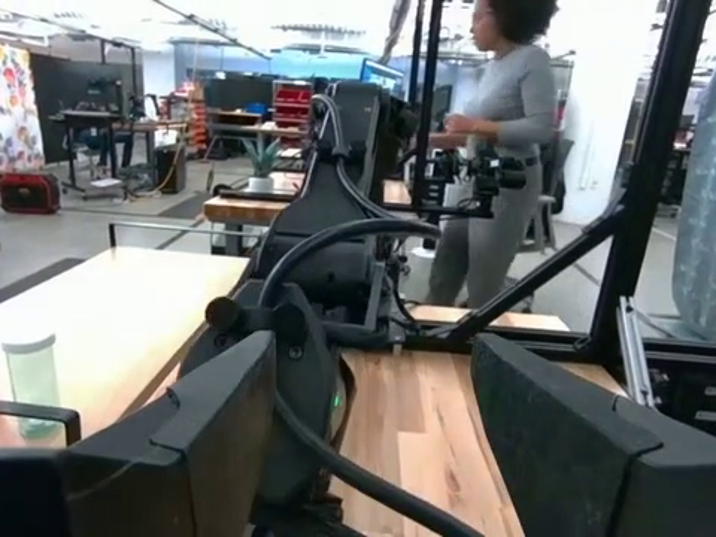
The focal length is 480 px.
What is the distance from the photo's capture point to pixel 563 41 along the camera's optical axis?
4384mm

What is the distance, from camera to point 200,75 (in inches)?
194.16

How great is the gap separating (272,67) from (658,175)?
4.865 meters

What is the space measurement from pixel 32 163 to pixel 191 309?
5496mm

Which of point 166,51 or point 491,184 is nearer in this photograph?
point 491,184

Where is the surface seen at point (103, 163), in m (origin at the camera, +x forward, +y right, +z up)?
(4.893, -2.642, 1.092)

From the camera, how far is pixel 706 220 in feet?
8.696

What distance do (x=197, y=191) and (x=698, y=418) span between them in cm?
504.7

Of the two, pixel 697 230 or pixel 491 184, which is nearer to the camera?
pixel 491 184

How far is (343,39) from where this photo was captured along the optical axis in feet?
15.621

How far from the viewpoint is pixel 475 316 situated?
2.391 ft

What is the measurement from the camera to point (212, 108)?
16.484 feet

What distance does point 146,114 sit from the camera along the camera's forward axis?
5054 millimetres

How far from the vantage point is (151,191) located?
4925mm

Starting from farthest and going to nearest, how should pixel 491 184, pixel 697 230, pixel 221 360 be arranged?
1. pixel 697 230
2. pixel 491 184
3. pixel 221 360

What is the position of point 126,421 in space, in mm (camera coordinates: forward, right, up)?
(64, -32, -21)

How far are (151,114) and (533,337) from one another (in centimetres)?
528.8
